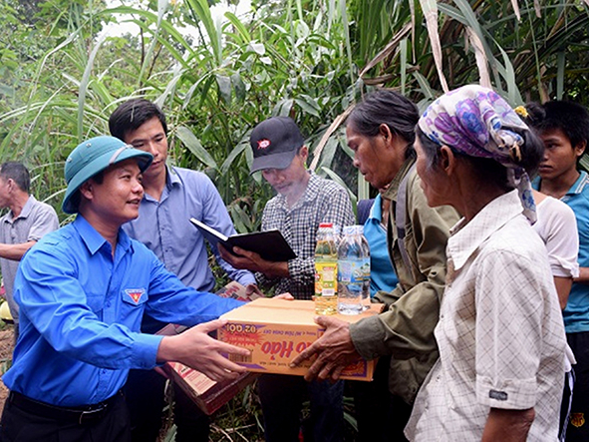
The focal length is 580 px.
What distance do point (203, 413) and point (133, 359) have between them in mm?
977

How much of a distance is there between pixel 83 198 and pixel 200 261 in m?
0.91

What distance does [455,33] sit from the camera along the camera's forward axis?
131 inches

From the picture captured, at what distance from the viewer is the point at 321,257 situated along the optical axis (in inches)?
84.4

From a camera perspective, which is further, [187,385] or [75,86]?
[75,86]

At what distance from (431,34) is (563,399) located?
152 centimetres

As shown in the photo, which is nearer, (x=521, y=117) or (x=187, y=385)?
(x=521, y=117)

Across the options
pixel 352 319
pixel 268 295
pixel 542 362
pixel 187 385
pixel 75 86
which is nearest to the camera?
pixel 542 362

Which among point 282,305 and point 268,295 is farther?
point 268,295

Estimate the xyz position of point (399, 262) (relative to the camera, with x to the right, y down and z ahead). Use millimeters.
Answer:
(380, 152, 2109)

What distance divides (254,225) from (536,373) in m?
2.49

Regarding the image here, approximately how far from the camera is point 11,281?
5230mm

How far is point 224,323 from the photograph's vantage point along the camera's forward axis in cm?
193

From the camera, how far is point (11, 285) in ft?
17.5

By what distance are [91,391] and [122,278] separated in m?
0.42

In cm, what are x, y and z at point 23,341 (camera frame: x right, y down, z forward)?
(-94, 42, 199)

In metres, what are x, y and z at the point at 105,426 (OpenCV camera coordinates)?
(-0.67, 0.73, 2.04)

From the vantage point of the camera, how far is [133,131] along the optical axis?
9.04 ft

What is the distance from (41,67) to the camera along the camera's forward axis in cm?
347

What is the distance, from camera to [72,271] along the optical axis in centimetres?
195

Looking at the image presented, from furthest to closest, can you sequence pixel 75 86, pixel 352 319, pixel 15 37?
pixel 15 37 > pixel 75 86 > pixel 352 319

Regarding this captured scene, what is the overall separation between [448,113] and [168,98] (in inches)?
98.8

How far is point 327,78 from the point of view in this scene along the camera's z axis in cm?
345
